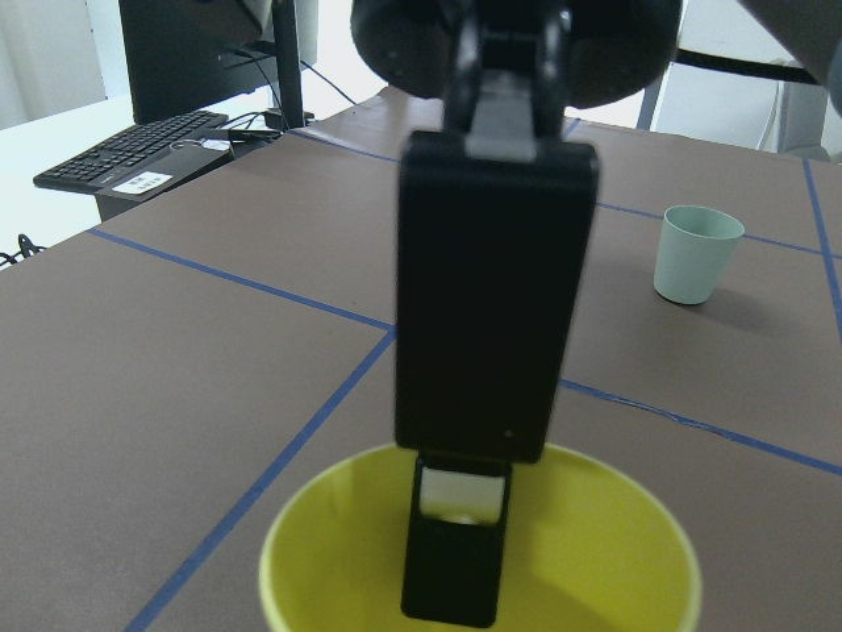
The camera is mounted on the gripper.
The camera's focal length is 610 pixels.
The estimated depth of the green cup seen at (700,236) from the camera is 596 millimetres.
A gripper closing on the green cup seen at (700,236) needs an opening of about 66 millimetres.
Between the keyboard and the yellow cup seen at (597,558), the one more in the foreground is the yellow cup.
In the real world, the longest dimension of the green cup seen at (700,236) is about 103 millimetres.
